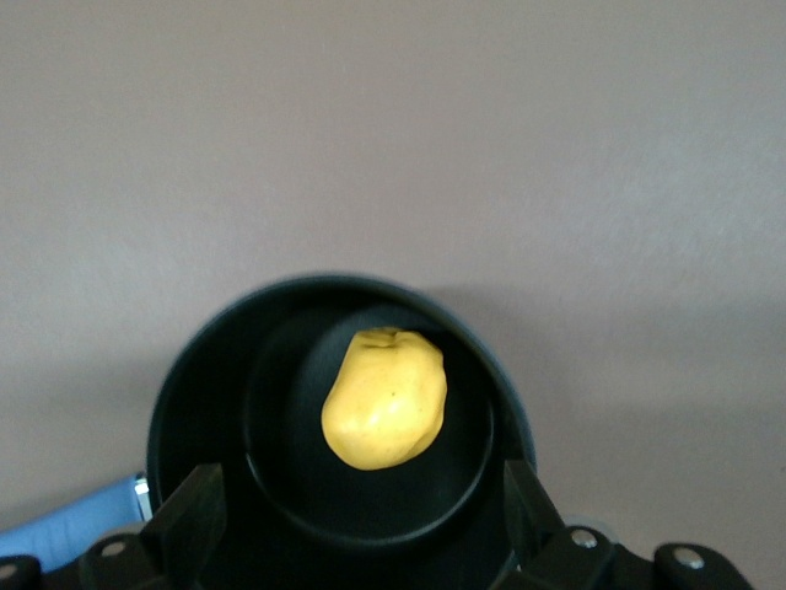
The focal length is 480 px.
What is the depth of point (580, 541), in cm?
10.2
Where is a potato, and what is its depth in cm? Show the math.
Pixel: (383, 400)
Edges: (359, 468), (418, 333)
Size in pixels = sqrt((418 - 359)^2 + (468 - 333)^2) = 147 px
True size ≈ 6.8 cm
Distance from the camera = focal length * true size / size in pixels = 480 * 6.8 / 147 = 22.2 cm
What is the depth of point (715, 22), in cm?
26.5
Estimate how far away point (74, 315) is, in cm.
31.0
